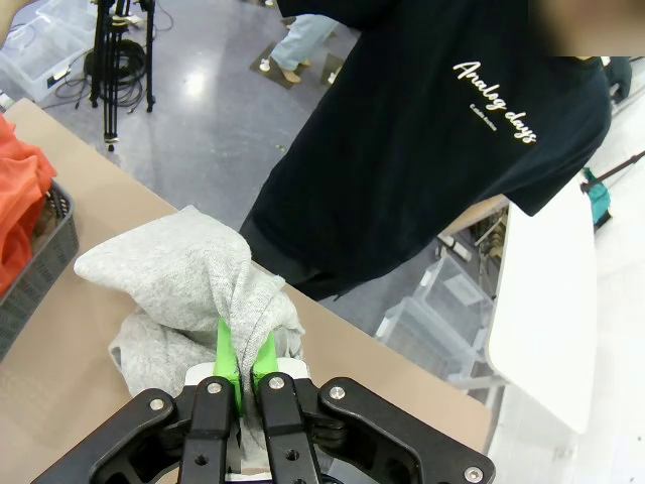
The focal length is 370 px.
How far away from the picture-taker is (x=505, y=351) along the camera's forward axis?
80.6cm

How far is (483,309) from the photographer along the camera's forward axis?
1.99 m

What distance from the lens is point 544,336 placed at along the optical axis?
0.91m

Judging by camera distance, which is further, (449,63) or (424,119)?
(424,119)

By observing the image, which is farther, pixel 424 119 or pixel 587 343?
pixel 587 343

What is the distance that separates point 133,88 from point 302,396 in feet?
6.47

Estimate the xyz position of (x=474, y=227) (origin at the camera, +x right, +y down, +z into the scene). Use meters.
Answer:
(1.023, -0.161, 2.317)

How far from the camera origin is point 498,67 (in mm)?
337

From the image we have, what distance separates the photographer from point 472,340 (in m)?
1.92

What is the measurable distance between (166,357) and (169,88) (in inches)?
75.69

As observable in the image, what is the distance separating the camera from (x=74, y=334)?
43.7 cm

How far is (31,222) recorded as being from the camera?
15.14 inches

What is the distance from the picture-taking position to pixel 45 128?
1.670ft

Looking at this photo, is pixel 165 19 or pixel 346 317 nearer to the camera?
pixel 346 317

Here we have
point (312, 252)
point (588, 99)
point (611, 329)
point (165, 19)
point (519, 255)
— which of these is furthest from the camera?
point (165, 19)

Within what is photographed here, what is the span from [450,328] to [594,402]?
33.40 inches

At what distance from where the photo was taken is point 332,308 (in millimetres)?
1662

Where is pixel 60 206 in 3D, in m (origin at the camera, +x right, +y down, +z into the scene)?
(-0.360, -0.062, 0.417)

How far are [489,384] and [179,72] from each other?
205.1cm

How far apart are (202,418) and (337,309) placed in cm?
161.0

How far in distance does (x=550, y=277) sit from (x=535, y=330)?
238mm

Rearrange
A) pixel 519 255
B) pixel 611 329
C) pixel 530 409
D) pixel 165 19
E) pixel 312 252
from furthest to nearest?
1. pixel 165 19
2. pixel 530 409
3. pixel 611 329
4. pixel 519 255
5. pixel 312 252

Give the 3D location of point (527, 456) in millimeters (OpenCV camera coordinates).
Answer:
(1028, 1021, 1426)
